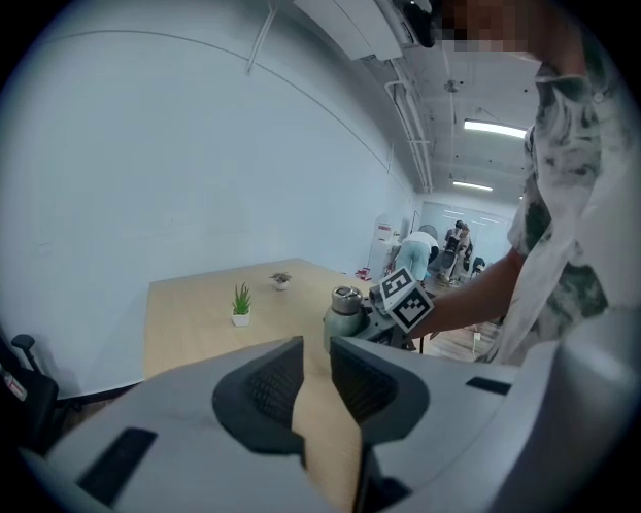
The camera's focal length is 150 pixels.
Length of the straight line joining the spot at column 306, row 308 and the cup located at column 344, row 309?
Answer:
About 1.2 ft.
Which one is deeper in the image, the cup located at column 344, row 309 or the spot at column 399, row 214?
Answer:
The spot at column 399, row 214.
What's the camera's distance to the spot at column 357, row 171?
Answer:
About 5.7 ft.
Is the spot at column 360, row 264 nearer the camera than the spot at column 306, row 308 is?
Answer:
No.
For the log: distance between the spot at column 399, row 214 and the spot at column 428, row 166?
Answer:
About 4.5 ft.
